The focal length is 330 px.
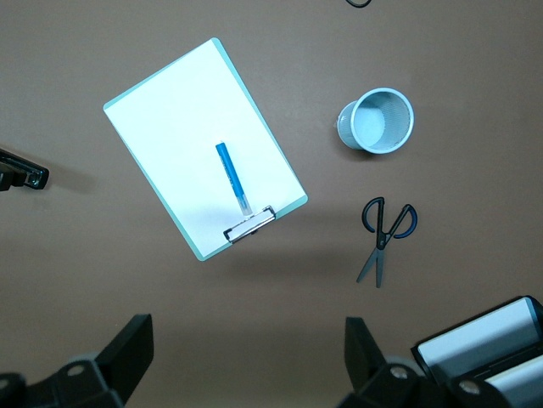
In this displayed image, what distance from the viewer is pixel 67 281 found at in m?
0.584

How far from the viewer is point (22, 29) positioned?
0.521 metres

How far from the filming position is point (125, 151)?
21.75 inches

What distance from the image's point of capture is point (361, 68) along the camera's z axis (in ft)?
1.774

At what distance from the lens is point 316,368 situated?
0.619 meters

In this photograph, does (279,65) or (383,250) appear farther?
(383,250)

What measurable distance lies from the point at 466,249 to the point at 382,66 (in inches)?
14.01

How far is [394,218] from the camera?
579 mm

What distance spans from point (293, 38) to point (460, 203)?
403 mm

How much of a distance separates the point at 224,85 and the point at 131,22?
0.178 meters

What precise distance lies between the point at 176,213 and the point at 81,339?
0.301 m

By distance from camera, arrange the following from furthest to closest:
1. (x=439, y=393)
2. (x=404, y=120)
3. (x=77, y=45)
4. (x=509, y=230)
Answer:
(x=509, y=230), (x=77, y=45), (x=404, y=120), (x=439, y=393)

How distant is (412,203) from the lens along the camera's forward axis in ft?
1.890

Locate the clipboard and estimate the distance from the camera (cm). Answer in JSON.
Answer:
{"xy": [204, 144], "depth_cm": 55.2}

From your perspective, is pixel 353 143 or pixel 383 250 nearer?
pixel 353 143

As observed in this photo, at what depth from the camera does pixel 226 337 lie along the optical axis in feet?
1.988

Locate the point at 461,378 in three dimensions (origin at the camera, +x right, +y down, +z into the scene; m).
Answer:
(0.058, 0.054, 0.101)

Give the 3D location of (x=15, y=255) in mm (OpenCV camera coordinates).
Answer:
(-456, 88, 575)
